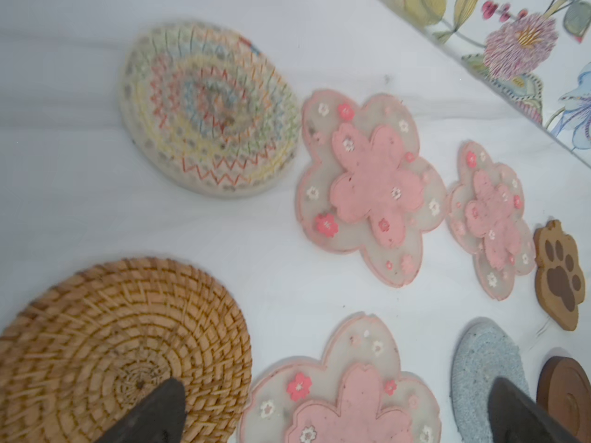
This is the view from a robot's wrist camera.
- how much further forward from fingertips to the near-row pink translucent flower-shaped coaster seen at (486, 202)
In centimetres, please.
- 25 cm
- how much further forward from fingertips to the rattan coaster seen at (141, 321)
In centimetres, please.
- 6 cm
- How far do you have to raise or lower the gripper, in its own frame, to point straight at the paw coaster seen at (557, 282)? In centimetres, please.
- down 15 cm
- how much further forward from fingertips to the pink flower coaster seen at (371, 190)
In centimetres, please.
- 17 cm
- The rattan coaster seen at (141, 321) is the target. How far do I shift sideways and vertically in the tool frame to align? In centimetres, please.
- left 9 cm, then down 2 cm
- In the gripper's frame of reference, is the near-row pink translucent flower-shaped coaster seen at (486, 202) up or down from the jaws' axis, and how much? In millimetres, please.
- down 48 mm
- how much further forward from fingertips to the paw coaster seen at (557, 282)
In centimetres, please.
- 24 cm
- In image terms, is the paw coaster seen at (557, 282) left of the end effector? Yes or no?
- no
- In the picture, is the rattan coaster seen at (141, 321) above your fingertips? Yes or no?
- yes
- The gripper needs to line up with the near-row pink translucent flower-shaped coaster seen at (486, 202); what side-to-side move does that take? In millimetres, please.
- right 164 mm
